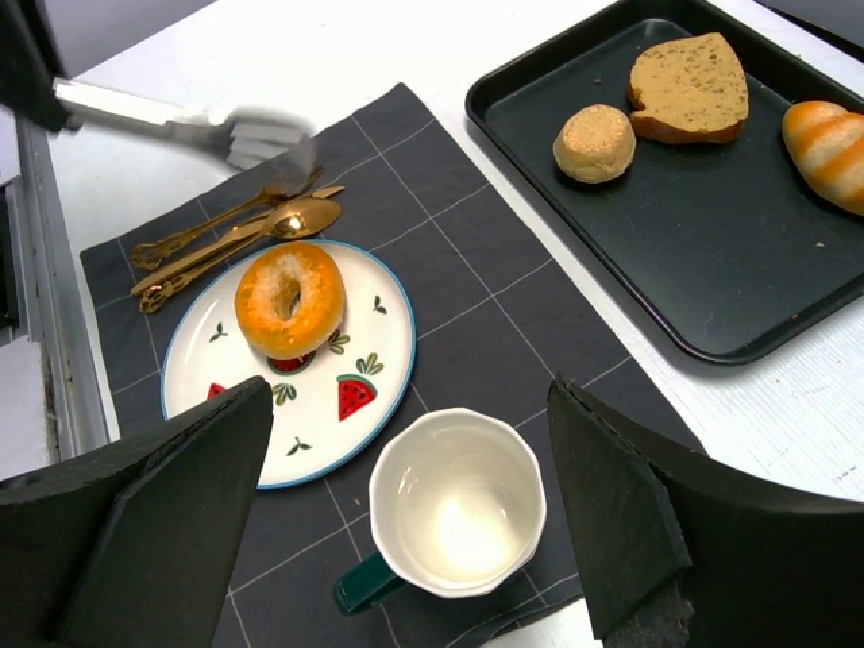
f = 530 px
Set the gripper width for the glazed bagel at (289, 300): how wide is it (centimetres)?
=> Something like 8.5cm.
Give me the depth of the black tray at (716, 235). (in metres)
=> 0.397m or so.
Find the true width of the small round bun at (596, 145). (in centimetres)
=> Around 6.4cm, I'd say.
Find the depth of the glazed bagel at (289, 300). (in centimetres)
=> Somewhere near 41.5cm.
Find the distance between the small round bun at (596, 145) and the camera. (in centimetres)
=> Somewhere near 41.3cm.
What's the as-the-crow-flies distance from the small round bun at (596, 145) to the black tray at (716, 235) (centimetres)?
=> About 11.5cm.
